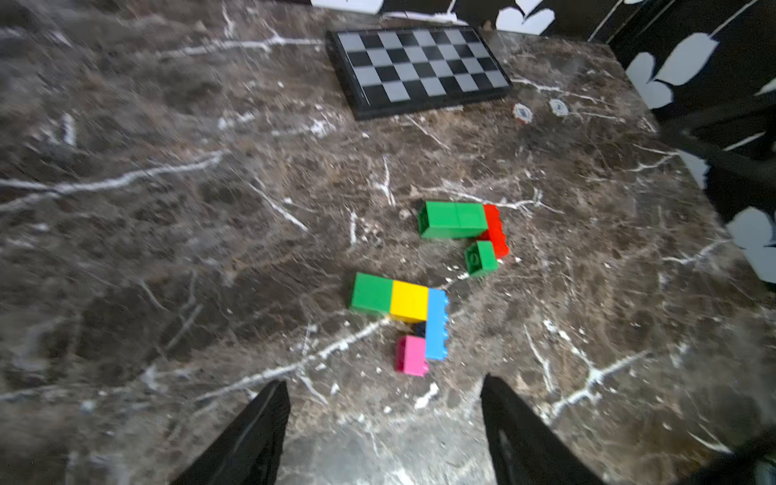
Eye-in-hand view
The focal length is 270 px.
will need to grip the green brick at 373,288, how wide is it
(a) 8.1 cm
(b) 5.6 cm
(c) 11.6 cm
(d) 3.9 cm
(d) 3.9 cm
